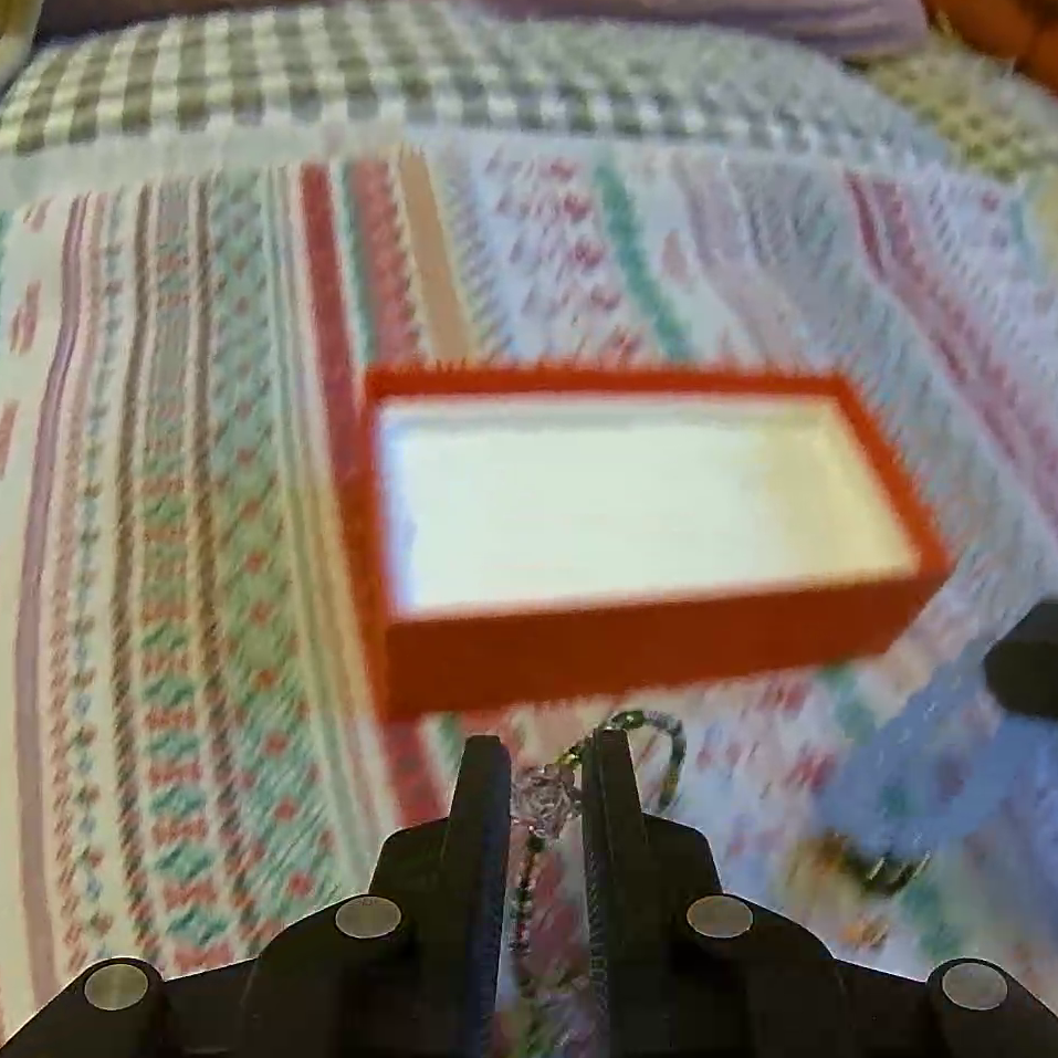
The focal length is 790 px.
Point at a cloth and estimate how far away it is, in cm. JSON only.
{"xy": [29, 502], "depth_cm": 24.4}
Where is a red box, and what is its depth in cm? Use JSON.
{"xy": [495, 657], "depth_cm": 21.6}
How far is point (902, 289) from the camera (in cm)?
39.7
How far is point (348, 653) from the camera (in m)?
0.236
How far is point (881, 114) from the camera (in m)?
0.489
